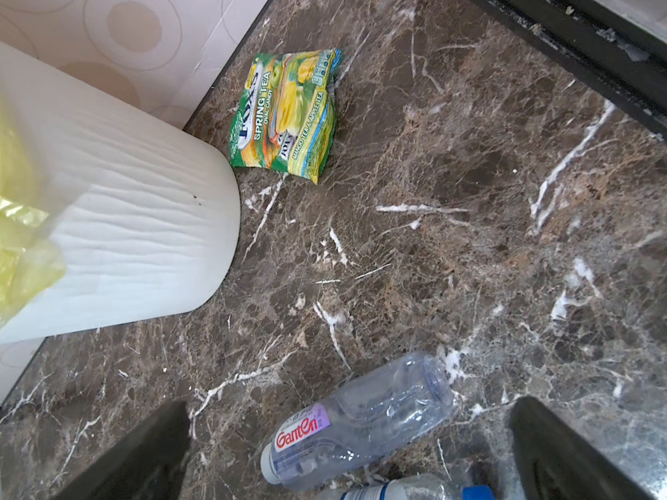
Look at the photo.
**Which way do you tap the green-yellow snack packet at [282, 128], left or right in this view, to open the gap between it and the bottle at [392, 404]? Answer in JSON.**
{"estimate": "left"}

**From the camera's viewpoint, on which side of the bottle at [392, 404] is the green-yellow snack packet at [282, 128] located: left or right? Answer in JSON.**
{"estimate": "left"}

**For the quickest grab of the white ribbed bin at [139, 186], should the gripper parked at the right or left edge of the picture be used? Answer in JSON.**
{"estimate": "left"}

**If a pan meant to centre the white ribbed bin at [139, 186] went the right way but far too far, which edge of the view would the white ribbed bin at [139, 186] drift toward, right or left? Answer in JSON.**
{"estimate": "right"}

